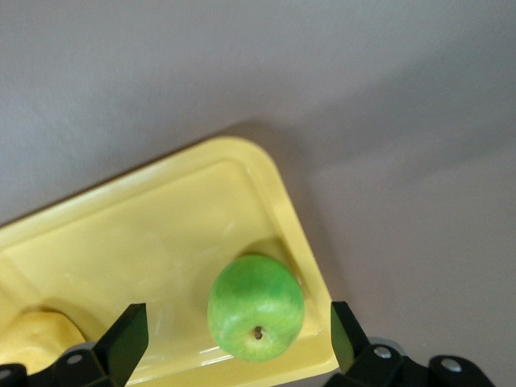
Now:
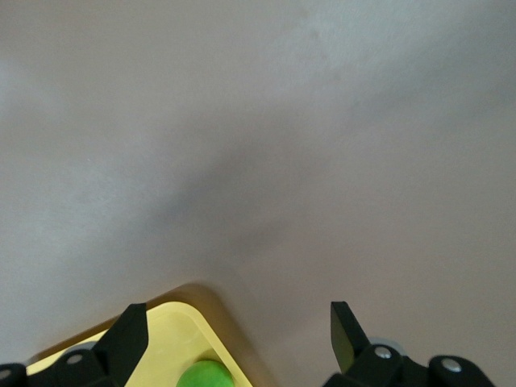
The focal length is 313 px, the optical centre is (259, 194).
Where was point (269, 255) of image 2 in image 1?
[400, 74]
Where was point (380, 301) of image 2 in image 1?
out of view
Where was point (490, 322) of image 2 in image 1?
out of view
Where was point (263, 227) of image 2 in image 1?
[405, 11]
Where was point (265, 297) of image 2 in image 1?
[371, 154]
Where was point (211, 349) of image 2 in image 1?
[265, 239]
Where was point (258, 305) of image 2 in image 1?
[356, 168]
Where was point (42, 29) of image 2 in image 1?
out of view
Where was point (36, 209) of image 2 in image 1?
out of view
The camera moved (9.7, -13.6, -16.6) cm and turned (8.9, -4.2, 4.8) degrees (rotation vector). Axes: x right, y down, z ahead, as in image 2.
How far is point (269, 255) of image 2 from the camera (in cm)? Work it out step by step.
In image 1: (400, 74)
Lens distortion: small
Without the rotation = (400, 74) rotated by (-8.9, 4.2, -4.8) degrees = (412, 112)
Shift in x = 412 - 269 = 143 px
Pixels from centre = 412 - 259 = 153 px
Depth = (focal length · move right - pixels from centre · move ahead) / shift = (313 · 9.7 - 153 · (-16.6)) / 143 = (3036.1 - (-2539.8)) / 143 = 5575.9 / 143 = 39.0 cm
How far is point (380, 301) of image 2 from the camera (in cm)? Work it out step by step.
In image 1: out of view, so can't triangulate
Estimated depth ≈ 39.9 cm
